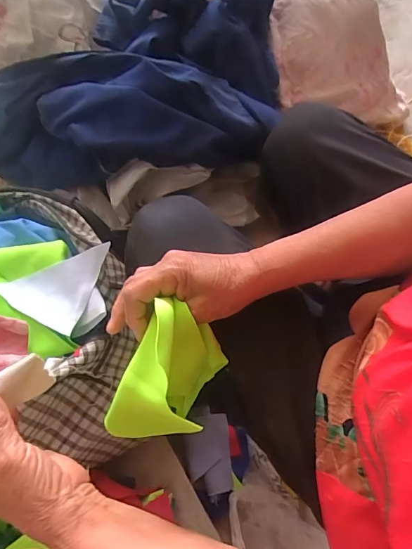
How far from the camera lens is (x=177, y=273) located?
319 millimetres

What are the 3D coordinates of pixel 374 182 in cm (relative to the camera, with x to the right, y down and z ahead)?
(18.3, -10.0, 43.1)

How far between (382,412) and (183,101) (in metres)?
0.541

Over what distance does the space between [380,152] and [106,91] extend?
0.428 metres

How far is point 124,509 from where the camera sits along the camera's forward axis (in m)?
0.313

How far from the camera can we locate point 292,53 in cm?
77.9

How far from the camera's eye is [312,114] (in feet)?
1.525

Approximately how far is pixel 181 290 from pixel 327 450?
18.3cm

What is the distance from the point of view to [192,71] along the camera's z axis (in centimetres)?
65.7

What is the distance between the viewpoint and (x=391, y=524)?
244mm

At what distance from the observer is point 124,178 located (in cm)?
72.0

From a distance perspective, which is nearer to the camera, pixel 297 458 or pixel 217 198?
pixel 297 458

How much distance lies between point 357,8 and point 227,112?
0.400m

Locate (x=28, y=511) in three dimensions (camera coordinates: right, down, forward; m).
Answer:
(-0.122, 0.162, 0.279)

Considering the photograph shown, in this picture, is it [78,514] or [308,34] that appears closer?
[78,514]

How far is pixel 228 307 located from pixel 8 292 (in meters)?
0.323

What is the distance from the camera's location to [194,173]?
0.714 metres

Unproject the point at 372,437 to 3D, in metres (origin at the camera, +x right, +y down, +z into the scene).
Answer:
(0.110, 0.107, 0.265)

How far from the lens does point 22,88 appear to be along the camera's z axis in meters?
0.677

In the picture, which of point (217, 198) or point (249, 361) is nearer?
point (249, 361)

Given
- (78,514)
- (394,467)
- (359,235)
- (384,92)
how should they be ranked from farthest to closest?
(384,92)
(359,235)
(78,514)
(394,467)

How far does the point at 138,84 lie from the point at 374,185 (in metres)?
0.394

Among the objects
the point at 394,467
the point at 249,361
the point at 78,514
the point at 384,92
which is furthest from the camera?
the point at 384,92
